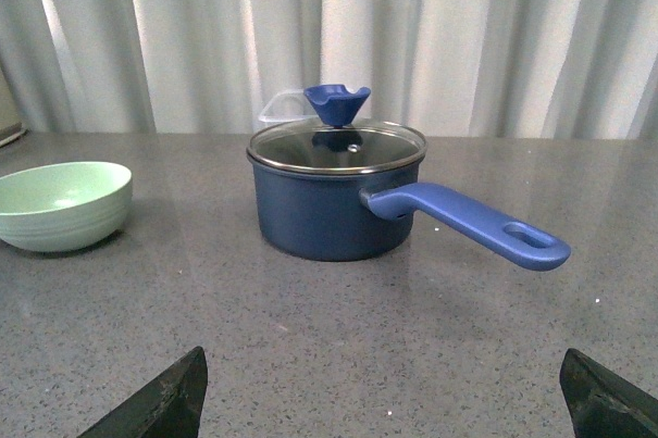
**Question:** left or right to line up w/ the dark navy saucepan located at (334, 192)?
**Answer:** Left

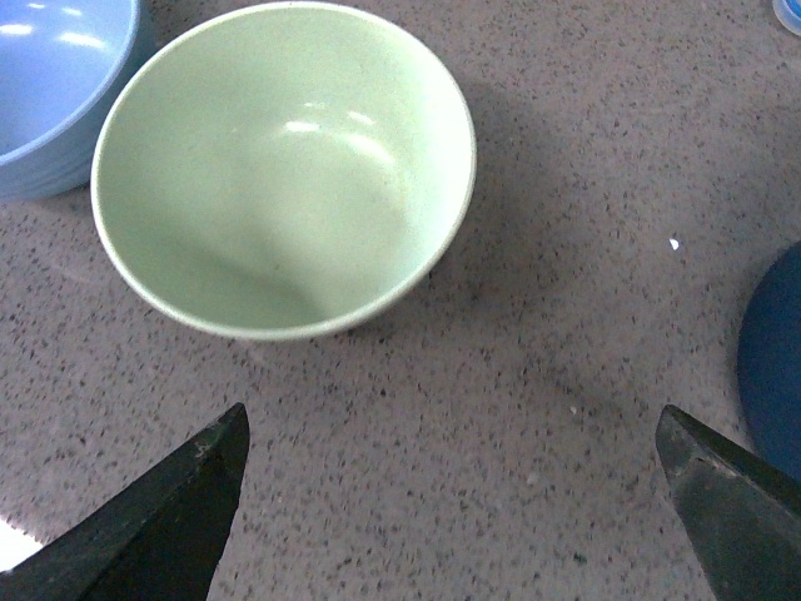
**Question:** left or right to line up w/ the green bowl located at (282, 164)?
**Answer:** Left

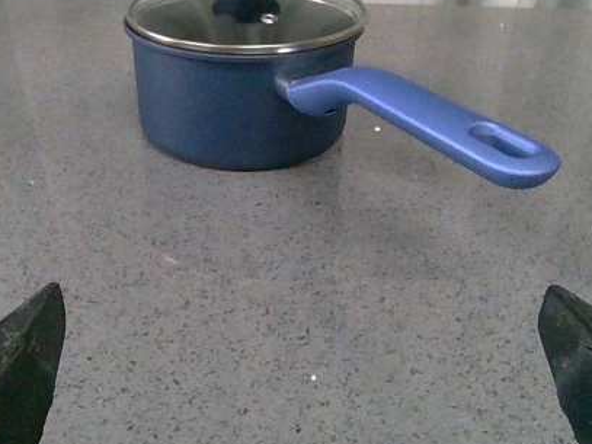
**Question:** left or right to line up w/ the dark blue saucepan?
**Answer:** Left

